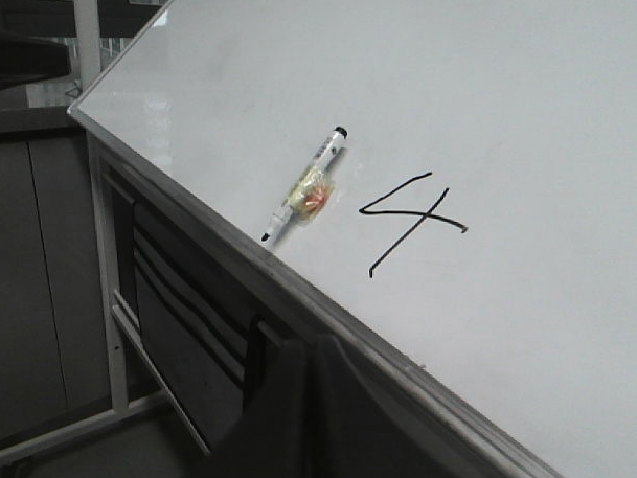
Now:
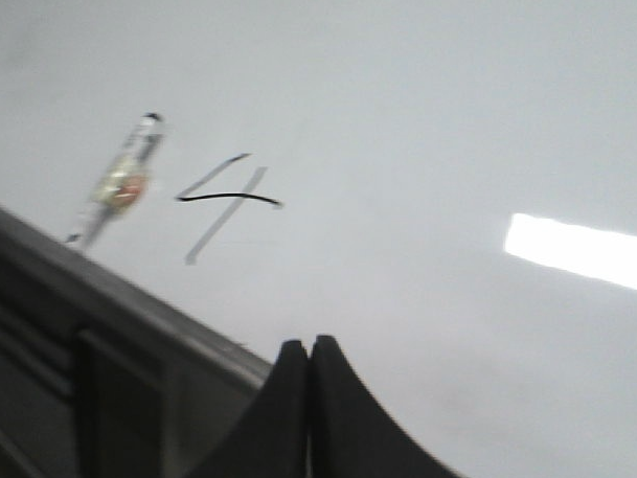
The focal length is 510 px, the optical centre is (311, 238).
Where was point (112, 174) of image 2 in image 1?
[303, 182]
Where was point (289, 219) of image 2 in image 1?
[473, 245]
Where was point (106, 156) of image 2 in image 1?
[296, 165]
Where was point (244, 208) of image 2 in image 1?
[426, 228]
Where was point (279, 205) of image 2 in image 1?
[464, 229]
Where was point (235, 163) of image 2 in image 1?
[419, 181]
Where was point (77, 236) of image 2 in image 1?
[266, 236]
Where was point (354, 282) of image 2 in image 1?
[546, 319]
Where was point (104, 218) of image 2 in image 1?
[290, 222]
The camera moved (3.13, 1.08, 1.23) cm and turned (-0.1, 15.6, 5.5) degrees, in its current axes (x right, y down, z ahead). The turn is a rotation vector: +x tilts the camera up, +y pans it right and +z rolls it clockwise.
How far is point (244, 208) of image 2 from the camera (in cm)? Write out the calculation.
Same point in image 1: (426, 228)
Lens distortion: small
Without the rotation = (426, 228) rotated by (0.1, -15.6, -5.5) degrees = (284, 223)
Disparity in x = 284 - 244 = 40 px
Pixels from centre = 284 - 311 = -27 px
Depth = (focal length · move right - pixels from centre · move ahead) / disparity = (510 · 3.13 - (-27) · 1.23) / 40 = (1596.3 - (-33.21)) / 40 = 1629.51 / 40 = 40.7 cm
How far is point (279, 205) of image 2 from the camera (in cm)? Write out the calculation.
Same point in image 1: (464, 229)
Lens distortion: small
Without the rotation = (464, 229) rotated by (0.1, -15.6, -5.5) degrees = (319, 221)
Disparity in x = 319 - 279 = 40 px
Pixels from centre = 319 - 311 = 8 px
Depth = (focal length · move right - pixels from centre · move ahead) / disparity = (510 · 3.13 - 8 · 1.23) / 40 = (1596.3 - 9.84) / 40 = 1586.46 / 40 = 39.7 cm
